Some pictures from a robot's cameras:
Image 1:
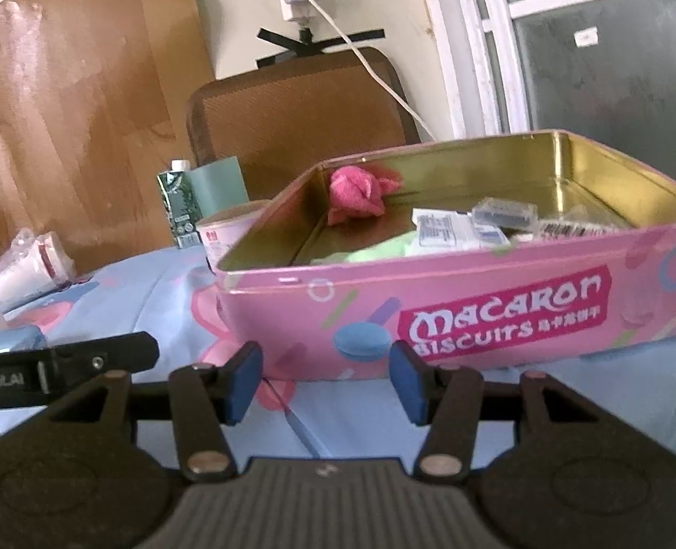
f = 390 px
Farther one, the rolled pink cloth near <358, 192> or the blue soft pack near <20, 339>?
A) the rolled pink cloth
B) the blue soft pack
A)
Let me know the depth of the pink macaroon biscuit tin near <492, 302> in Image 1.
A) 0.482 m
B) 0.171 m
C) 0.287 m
B)
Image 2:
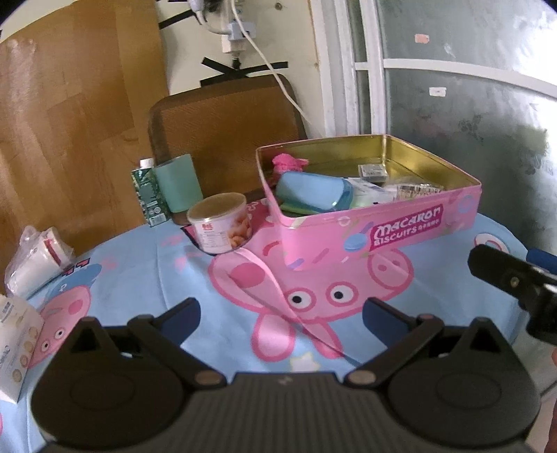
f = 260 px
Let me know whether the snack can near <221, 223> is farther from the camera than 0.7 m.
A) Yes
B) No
B)
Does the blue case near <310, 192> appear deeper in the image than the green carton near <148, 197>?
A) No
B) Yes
A)
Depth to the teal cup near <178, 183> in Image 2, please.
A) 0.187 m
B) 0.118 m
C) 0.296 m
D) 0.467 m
D)
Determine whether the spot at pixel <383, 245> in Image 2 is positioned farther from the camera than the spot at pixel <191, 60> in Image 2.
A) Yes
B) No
B)
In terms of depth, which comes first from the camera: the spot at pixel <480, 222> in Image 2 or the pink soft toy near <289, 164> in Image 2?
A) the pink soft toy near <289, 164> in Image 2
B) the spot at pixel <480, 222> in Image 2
B)
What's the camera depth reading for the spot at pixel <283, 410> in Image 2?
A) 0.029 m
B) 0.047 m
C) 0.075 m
B)
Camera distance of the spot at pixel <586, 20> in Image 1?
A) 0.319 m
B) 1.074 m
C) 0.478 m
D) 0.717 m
A)
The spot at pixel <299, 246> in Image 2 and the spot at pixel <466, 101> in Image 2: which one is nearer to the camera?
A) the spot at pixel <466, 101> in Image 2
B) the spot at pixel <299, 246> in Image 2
B)
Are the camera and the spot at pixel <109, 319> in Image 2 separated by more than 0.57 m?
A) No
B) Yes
A)
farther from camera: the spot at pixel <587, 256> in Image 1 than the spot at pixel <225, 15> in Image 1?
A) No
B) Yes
A)
